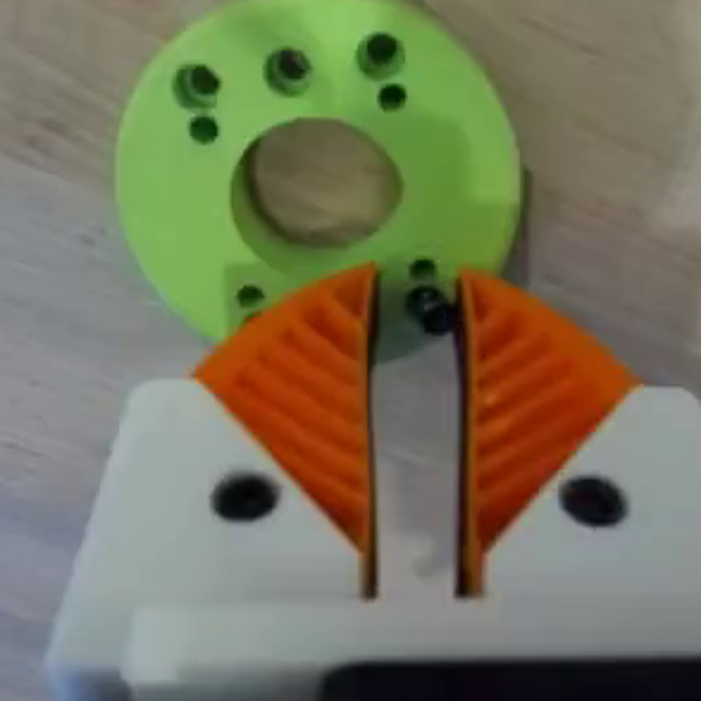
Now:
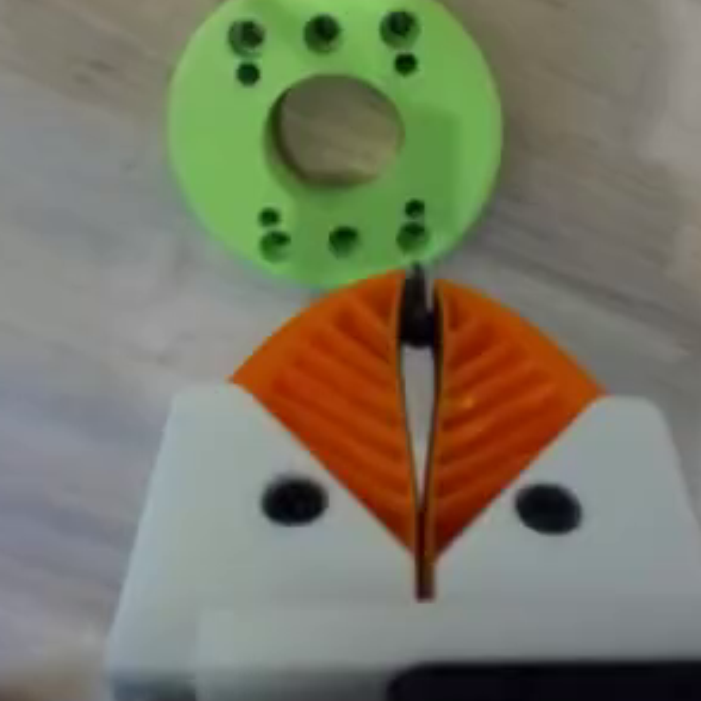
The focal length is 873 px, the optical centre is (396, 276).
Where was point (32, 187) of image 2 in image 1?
out of view
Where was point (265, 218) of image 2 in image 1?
[243, 296]
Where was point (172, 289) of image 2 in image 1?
[141, 380]
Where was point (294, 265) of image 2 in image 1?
hidden
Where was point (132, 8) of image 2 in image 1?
[87, 57]
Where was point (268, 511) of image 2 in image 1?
on the gripper
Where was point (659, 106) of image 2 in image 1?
out of view
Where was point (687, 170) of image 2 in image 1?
out of view
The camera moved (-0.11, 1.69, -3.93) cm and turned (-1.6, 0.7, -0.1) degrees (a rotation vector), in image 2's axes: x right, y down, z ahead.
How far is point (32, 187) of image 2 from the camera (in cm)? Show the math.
In image 1: out of view, so can't triangulate
Estimated depth ≈ 25.8 cm
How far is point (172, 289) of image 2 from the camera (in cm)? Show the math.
In image 1: (141, 380)
Lens distortion: small
Corrected for the turn = (141, 380) rotated by (1.6, -0.7, 0.1) degrees = (130, 355)
Parallax in y = 355 - 289 = 66 px
Pixels from centre = 355 - 276 = 79 px
Depth = (focal length × move down - pixels from centre × move ahead) / parallax = (873 × 1.69 - 79 × (-3.93)) / 66 = (1475.37 - (-310.47)) / 66 = 1785.84 / 66 = 27.1 cm
